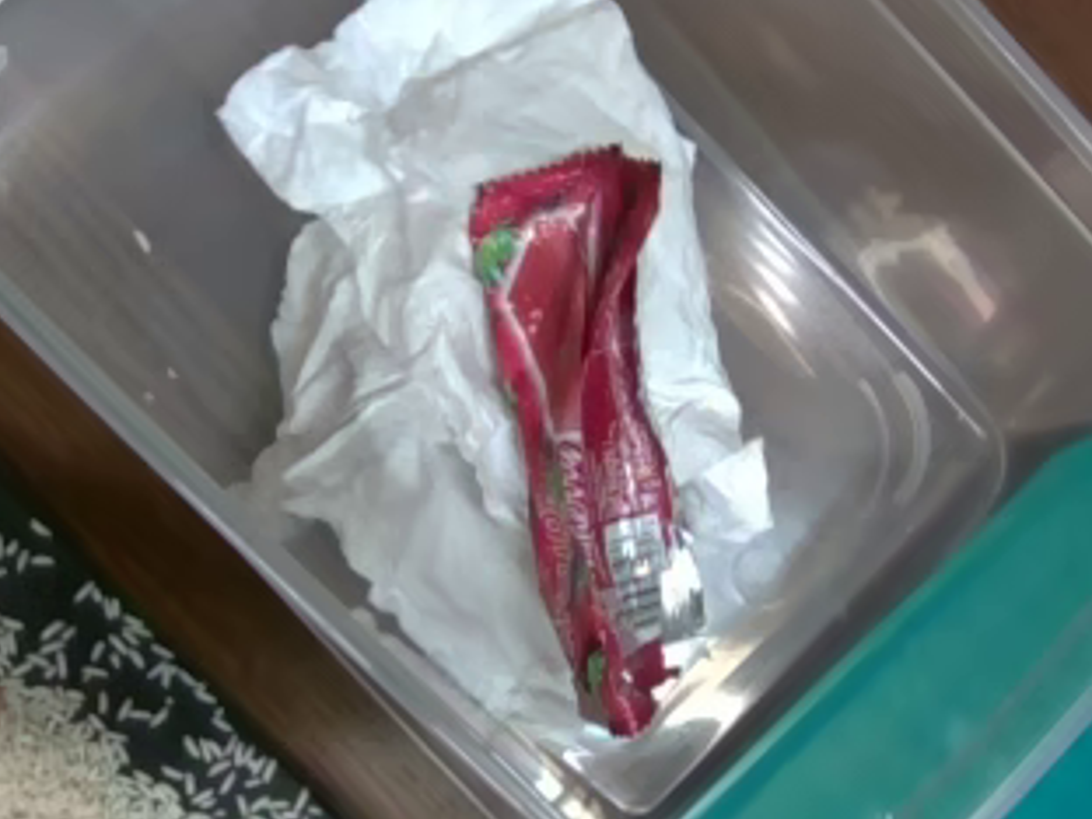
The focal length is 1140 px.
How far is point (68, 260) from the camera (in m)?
0.311
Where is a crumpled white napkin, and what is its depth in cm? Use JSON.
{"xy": [397, 428], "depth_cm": 27.0}
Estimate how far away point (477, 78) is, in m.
0.289
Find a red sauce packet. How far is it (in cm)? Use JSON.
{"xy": [586, 428], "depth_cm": 27.1}
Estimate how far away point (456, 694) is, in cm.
29.0
